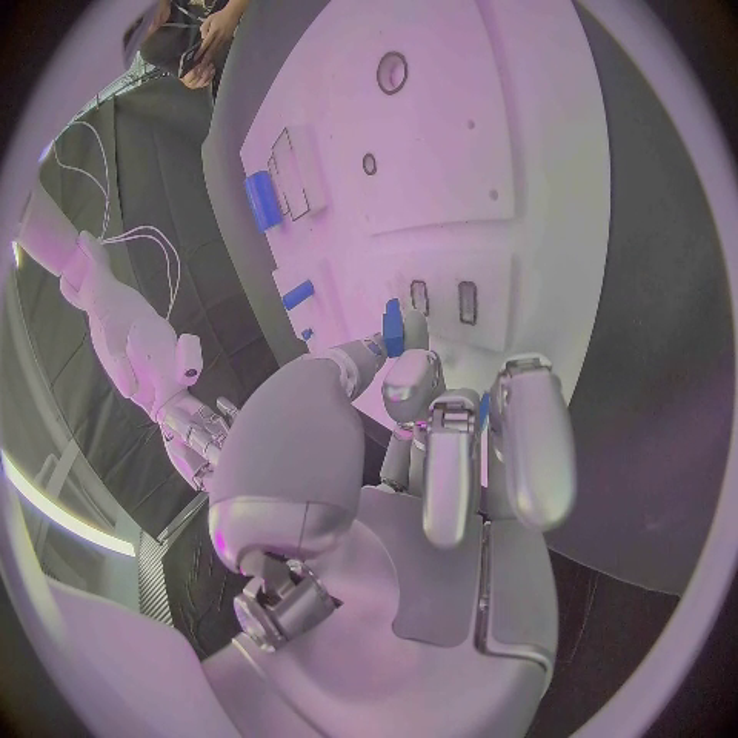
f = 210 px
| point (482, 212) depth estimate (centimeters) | 8.9 |
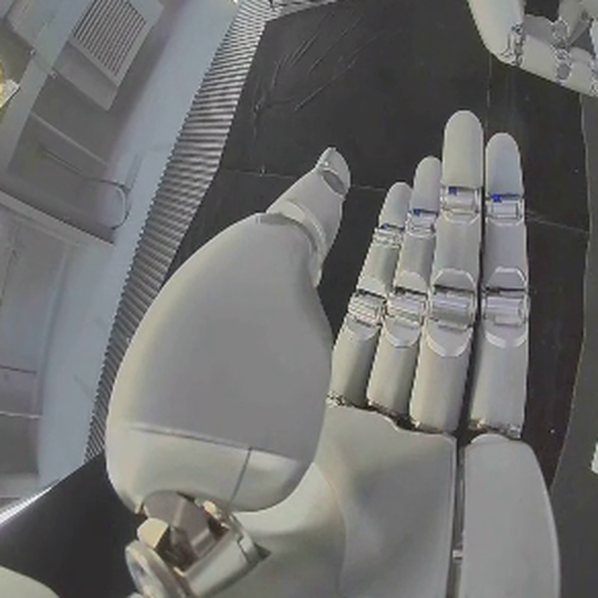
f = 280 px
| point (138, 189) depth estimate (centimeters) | 141.7 |
